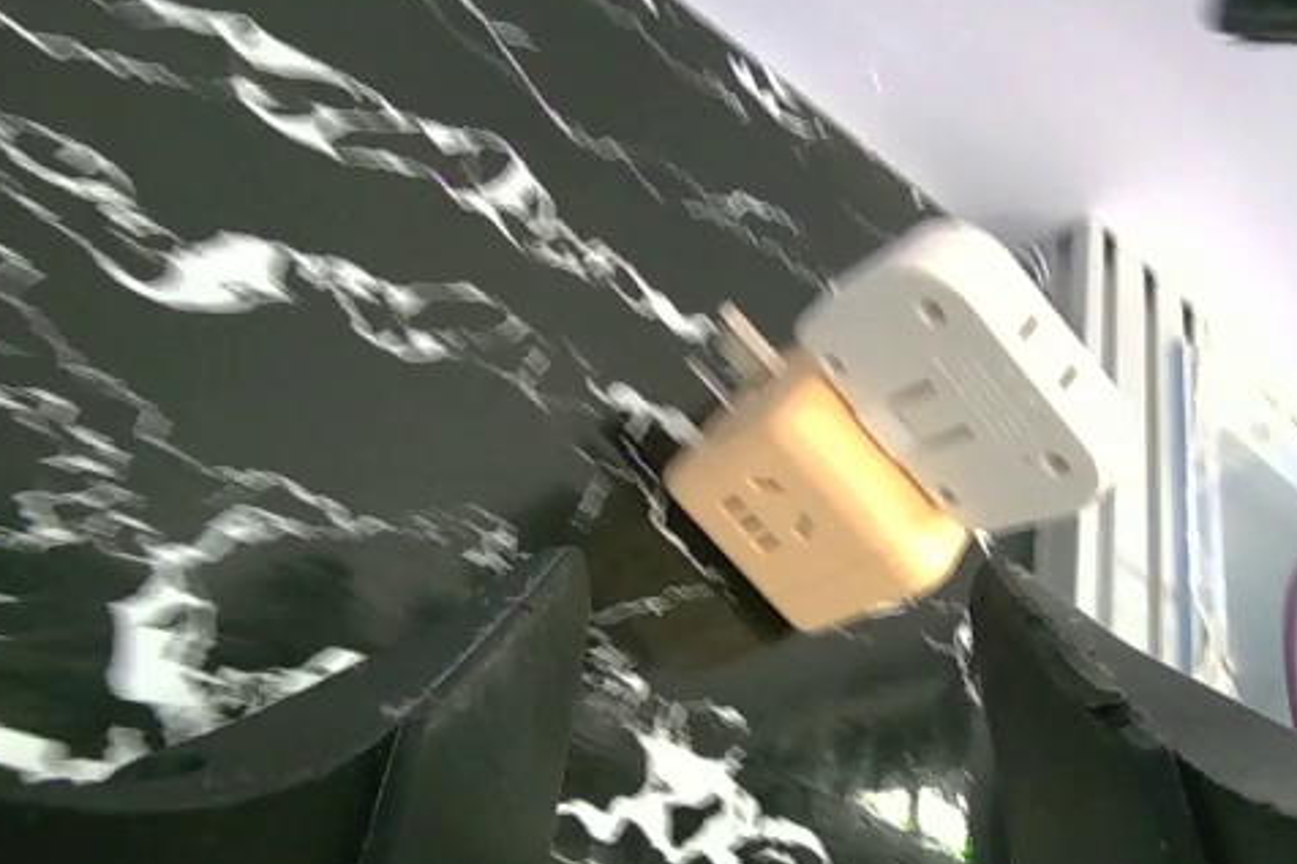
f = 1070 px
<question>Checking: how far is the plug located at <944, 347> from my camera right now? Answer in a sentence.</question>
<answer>Measured from the camera, the plug located at <944, 347> is 0.209m away.</answer>
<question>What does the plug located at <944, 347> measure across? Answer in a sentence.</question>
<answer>The width across the plug located at <944, 347> works out to 0.066m.</answer>
